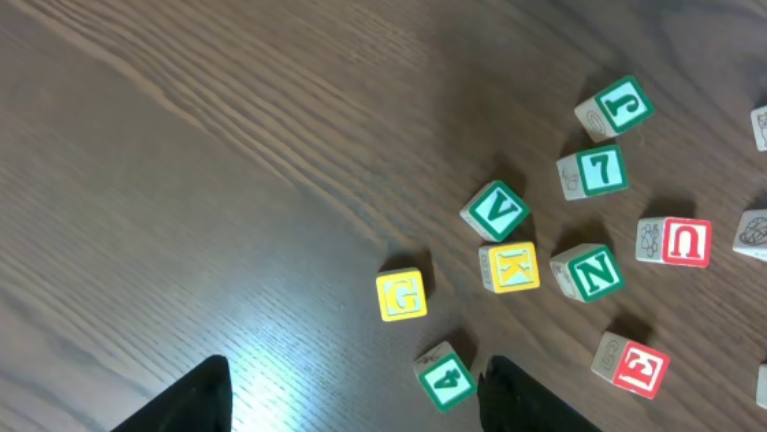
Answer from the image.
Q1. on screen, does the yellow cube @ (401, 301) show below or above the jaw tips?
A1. Above.

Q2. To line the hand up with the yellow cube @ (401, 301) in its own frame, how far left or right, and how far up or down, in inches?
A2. Right by 1.3 in and down by 4.0 in.

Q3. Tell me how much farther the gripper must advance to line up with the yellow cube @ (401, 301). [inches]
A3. 6.7 in.

